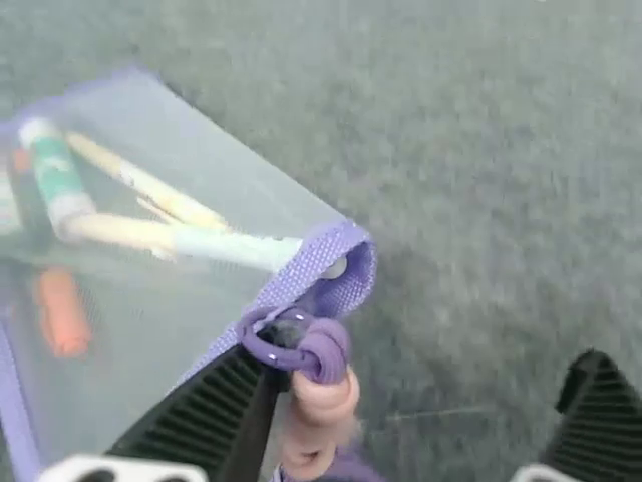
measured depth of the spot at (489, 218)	24.8 centimetres.
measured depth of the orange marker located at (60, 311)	18.1 centimetres.
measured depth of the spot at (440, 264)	23.2 centimetres.
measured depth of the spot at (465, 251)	23.6 centimetres.
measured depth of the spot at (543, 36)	33.4 centimetres.
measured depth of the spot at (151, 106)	27.3 centimetres.
